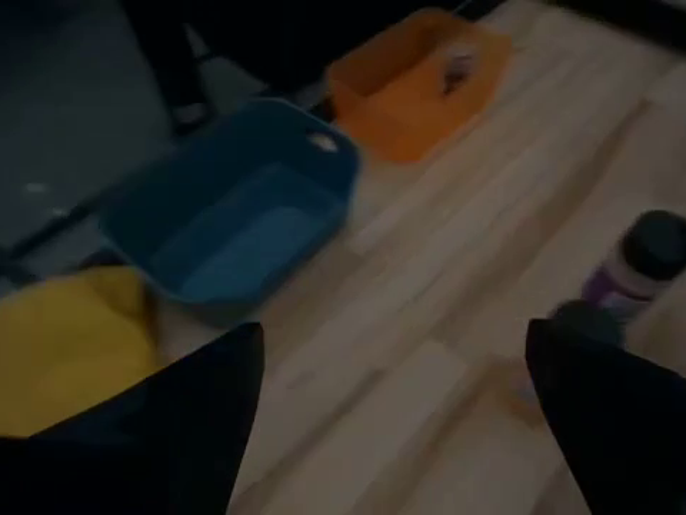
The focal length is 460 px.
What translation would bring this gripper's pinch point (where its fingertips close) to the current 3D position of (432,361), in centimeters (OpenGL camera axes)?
(6.1, -6.6, -27.2)

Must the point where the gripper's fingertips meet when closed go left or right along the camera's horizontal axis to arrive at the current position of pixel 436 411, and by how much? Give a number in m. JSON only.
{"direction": "right", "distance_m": 0.061}

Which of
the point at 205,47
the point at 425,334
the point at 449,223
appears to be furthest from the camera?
the point at 205,47

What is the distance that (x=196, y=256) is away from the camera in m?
0.449

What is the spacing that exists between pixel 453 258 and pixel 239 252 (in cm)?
20.5

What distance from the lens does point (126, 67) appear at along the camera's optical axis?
2187 mm

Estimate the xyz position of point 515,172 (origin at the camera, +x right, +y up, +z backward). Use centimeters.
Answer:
(18.6, 9.1, -49.2)

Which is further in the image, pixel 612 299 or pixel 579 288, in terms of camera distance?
pixel 579 288

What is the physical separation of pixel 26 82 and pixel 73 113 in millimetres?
376

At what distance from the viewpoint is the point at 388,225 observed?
1.514 ft

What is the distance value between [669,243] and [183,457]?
0.335 meters

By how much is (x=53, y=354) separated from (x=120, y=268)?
0.318 feet

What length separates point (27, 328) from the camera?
361 mm

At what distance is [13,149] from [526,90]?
2098 millimetres

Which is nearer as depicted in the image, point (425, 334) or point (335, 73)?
point (425, 334)

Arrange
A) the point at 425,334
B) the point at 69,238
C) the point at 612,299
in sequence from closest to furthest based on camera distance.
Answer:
the point at 612,299, the point at 425,334, the point at 69,238

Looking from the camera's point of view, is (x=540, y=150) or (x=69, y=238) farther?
(x=69, y=238)

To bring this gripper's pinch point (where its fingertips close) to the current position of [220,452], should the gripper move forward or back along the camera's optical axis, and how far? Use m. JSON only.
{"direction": "back", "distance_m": 0.028}

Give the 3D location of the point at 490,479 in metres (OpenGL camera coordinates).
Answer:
(0.108, -0.161, -0.329)

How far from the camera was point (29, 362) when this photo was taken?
34.4 cm

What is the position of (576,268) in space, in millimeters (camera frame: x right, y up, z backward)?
(218, -10, -423)

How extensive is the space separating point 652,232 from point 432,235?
0.191 metres

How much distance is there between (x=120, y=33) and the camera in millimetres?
2347

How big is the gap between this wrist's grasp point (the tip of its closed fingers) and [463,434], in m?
0.276

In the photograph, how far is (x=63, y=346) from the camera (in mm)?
355

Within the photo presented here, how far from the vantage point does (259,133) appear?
466mm

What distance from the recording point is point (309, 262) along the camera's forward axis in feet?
1.446
